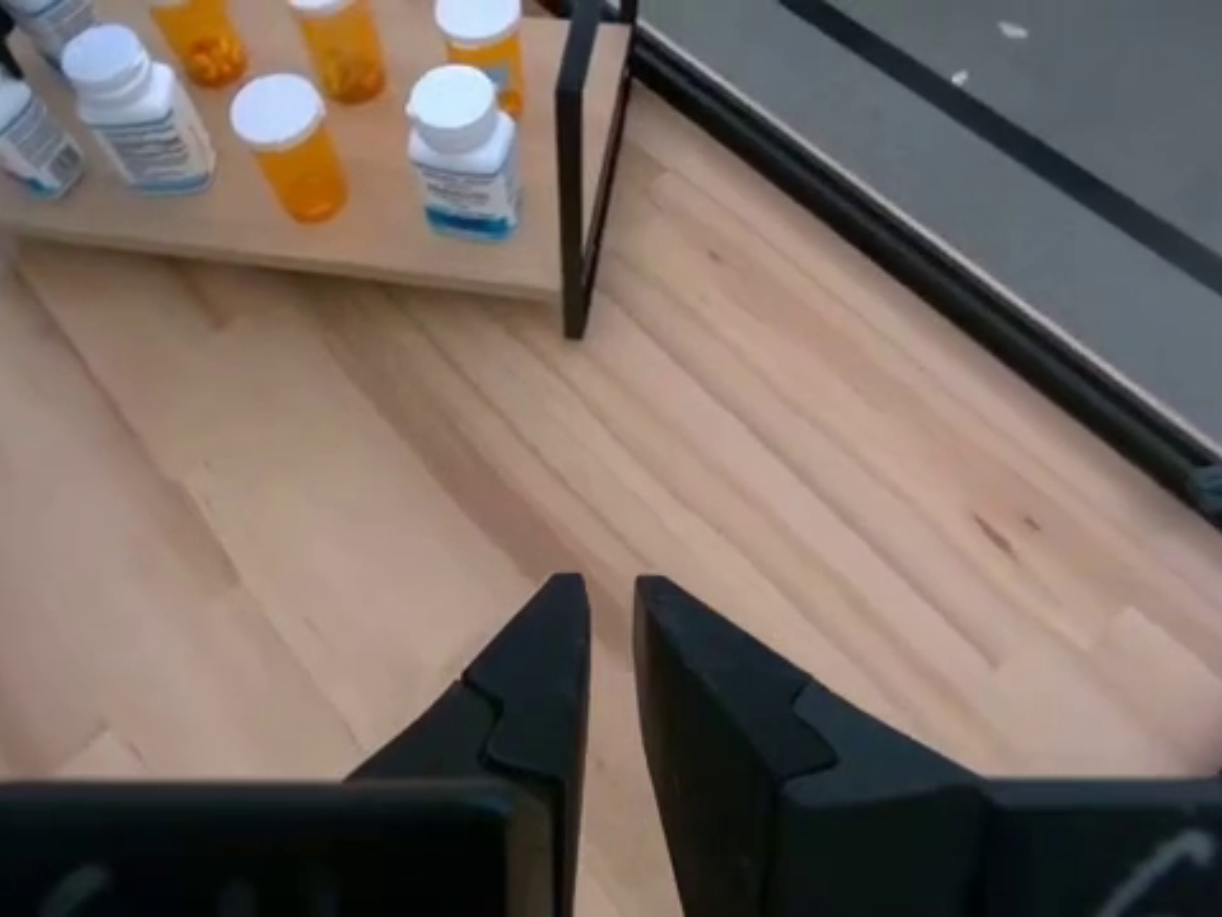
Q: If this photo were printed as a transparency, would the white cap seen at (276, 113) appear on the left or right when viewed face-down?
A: Right.
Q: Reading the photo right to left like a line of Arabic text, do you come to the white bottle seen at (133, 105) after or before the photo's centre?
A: After.
